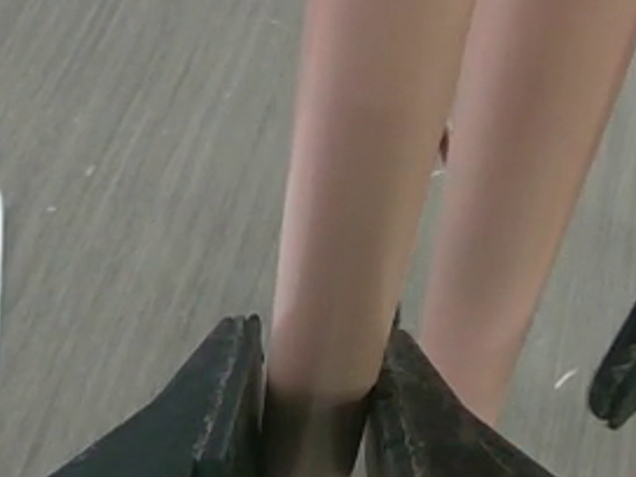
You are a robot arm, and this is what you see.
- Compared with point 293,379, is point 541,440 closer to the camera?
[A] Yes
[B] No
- B
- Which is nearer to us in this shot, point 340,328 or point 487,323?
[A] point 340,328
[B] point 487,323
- A
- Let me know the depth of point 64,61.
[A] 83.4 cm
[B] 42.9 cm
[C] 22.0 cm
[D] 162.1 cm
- B
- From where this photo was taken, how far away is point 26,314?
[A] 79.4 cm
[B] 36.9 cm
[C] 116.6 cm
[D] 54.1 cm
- B
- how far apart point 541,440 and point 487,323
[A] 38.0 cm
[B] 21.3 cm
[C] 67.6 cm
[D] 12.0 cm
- B
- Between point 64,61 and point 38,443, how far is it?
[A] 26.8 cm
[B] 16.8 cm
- B
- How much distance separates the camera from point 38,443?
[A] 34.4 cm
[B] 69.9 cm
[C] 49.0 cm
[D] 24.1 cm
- A
